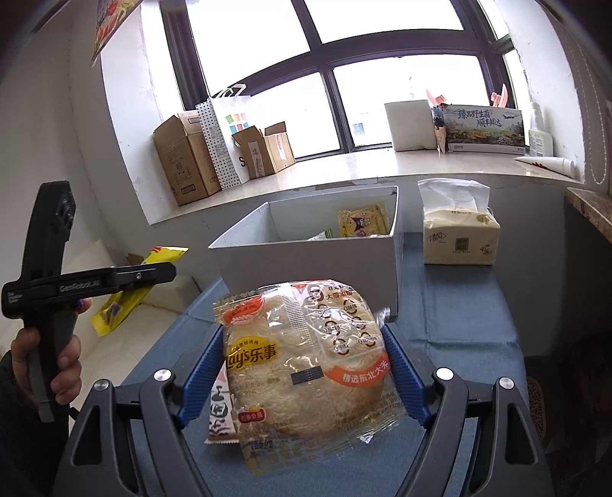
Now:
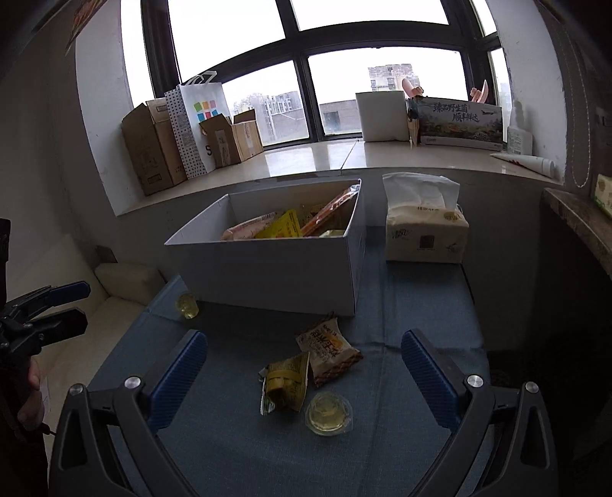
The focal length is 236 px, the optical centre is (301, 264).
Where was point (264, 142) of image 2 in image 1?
[296, 154]
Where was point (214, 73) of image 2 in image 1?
[243, 86]
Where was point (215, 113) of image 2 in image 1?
[246, 125]
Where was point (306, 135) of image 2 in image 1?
[337, 146]
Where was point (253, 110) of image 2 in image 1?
[283, 122]
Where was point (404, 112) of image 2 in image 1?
[431, 120]
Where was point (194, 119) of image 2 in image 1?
[227, 131]
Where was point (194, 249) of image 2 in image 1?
[240, 251]
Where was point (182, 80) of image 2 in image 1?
[211, 93]
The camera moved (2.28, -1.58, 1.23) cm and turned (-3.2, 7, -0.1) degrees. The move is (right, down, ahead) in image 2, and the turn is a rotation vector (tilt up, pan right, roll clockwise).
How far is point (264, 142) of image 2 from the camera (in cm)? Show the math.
In image 1: (296, 154)
Lens distortion: too large to triangulate
Depth by eye ~ 99.9 cm
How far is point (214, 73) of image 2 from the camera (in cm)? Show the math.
In image 1: (243, 86)
Lens distortion: too large to triangulate
Depth by eye ~ 66.5 cm
